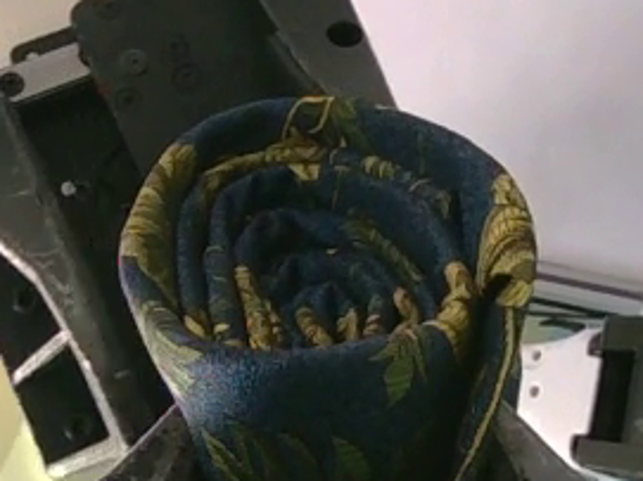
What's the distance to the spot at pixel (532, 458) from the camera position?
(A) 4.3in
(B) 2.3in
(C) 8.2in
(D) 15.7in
A
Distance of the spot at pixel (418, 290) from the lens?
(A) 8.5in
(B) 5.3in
B
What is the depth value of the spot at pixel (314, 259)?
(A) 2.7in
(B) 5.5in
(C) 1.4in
B
